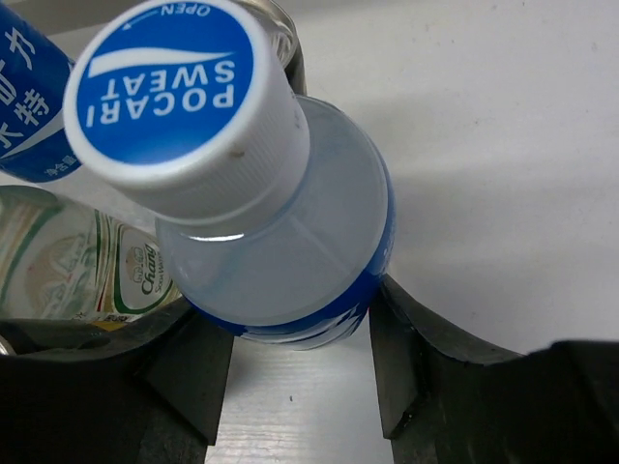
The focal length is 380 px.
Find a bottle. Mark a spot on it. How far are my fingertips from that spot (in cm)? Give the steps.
Where the fingertips would meet: at (303, 277), depth ~ 14.9 cm
Bottle: at (265, 188), depth ~ 7.3 cm
Forward = object depth - fingertip depth = 7.3 - 14.9 = -7.6 cm
Right of the fingertips ~ -0.5 cm
Down from the fingertips ~ -2.7 cm
Distance = sqrt(forward**2 + right**2 + down**2) = sqrt((-7.6)**2 + (-0.5)**2 + (-2.7)**2) = 8.1 cm
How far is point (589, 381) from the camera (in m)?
0.03
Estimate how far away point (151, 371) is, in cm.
7.2
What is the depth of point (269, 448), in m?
0.23
